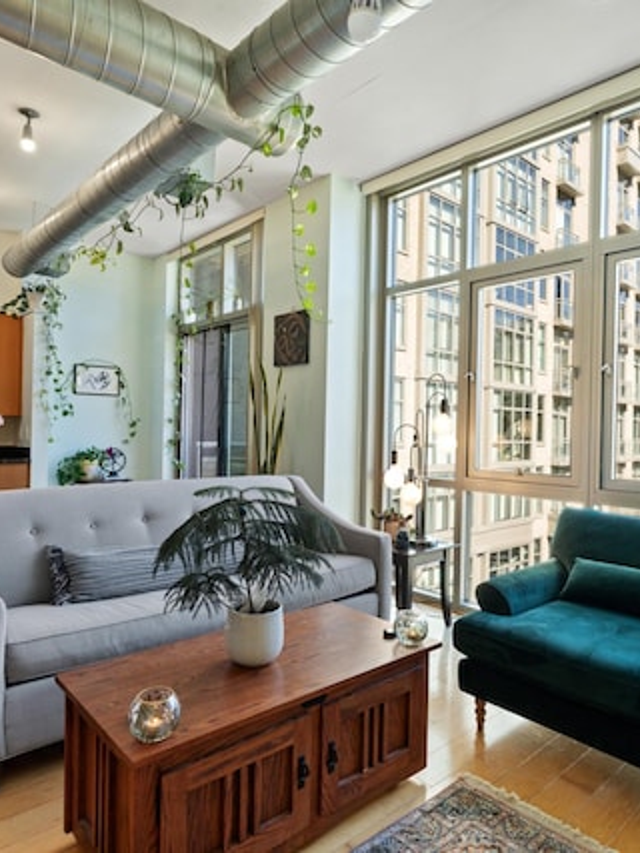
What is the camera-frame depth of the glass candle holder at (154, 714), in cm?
142.5
